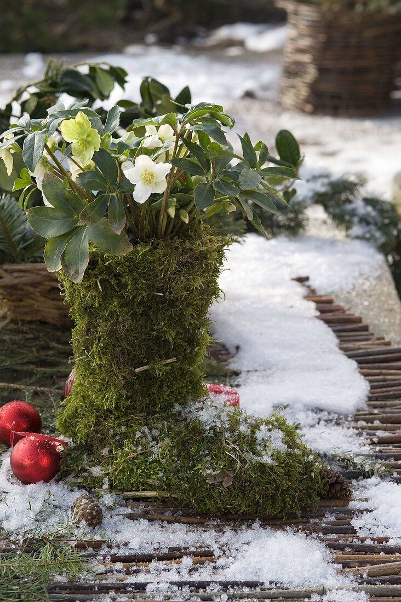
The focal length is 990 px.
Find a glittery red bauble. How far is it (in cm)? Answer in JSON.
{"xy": [35, 457], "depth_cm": 122.5}
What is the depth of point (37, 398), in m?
1.471
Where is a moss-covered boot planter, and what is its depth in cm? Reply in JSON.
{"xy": [167, 387], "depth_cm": 125.8}
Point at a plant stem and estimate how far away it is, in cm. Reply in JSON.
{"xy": [167, 190], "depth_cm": 114.9}
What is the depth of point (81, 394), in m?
1.275
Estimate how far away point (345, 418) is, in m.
1.432
